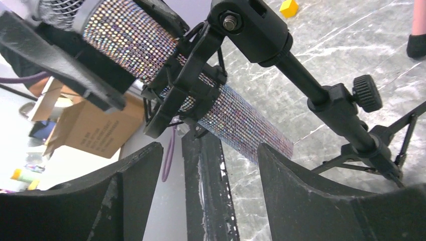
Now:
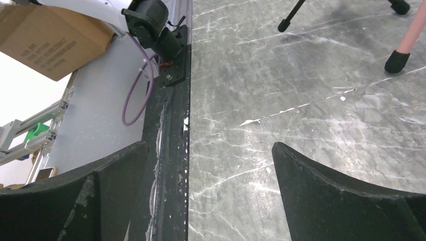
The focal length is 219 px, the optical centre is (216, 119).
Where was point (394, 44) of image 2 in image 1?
[409, 29]
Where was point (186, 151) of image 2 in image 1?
[229, 196]
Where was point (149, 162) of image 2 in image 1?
[196, 216]
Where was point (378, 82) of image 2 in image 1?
[407, 71]
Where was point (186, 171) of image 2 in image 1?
[232, 218]
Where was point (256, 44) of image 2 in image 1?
[269, 75]
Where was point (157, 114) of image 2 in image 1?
[195, 166]
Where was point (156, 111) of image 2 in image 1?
[193, 163]
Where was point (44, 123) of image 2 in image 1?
hidden
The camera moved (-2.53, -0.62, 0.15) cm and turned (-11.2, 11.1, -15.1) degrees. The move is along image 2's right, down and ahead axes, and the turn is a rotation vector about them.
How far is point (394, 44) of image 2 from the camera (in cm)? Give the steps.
Same point in image 1: (409, 29)
Lens distortion: small
With the camera's turn undone = (409, 29) rotated by (11.2, -11.1, 15.1) degrees = (375, 39)
Shift in x = 375 − 394 = -19 px
Pixels from centre = 375 − 216 = 159 px
Depth = (focal length × move right − pixels from centre × move ahead) / shift = (219 × (-2.53) − 159 × 0.15) / (-19) = (-554.07 − 23.85) / (-19) = -577.92 / (-19) = 30.4 cm
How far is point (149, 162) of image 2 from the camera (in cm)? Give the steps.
Same point in image 1: (196, 216)
Lens distortion: small
With the camera's turn undone = (196, 216) rotated by (11.2, -11.1, 15.1) degrees = (136, 158)
Shift in x = 136 − 149 = -13 px
Pixels from centre = 136 − 216 = -80 px
Depth = (focal length × move right − pixels from centre × move ahead) / shift = (219 × (-2.53) − (-80) × 0.15) / (-13) = (-554.07 − (-12)) / (-13) = -542.07 / (-13) = 41.7 cm
